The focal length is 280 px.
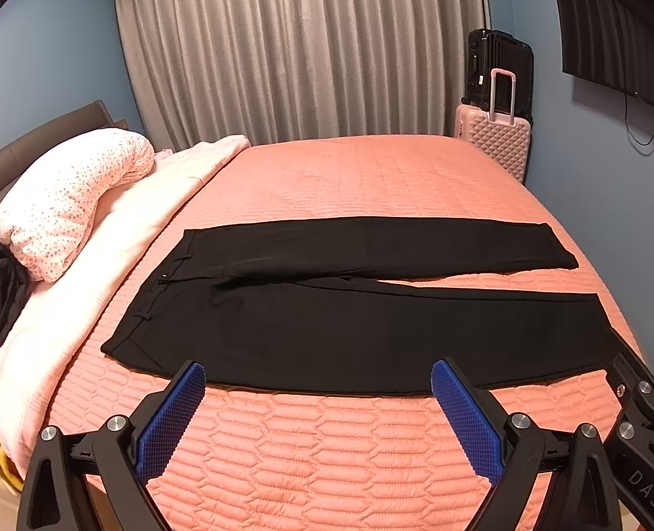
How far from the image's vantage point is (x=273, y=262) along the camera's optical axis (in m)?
0.486

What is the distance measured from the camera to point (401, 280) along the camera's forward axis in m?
0.461

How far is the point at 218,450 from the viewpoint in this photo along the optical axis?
0.260 m

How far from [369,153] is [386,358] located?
2.869 ft

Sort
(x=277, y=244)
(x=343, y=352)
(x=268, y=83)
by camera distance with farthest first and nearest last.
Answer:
(x=268, y=83) > (x=277, y=244) > (x=343, y=352)

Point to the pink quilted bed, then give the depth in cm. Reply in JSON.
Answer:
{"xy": [341, 456], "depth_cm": 25.2}

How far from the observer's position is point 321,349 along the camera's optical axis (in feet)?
1.124

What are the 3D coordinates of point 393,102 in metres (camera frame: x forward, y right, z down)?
(1.473, 0.402, -0.989)

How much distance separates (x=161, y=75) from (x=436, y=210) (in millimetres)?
1924

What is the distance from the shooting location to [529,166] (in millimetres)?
1244

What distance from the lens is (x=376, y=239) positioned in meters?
0.549

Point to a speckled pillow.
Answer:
(67, 201)

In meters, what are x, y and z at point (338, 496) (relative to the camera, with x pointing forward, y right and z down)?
(0.217, 0.014, 0.234)

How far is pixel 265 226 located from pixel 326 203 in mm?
163

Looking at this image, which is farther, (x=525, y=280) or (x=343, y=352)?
(x=525, y=280)

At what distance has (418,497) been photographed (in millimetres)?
204

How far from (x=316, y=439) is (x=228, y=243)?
451 millimetres

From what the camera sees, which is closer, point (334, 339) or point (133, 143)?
point (334, 339)

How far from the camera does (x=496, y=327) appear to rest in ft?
1.118

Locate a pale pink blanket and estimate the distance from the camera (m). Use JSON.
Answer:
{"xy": [103, 251], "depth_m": 0.581}
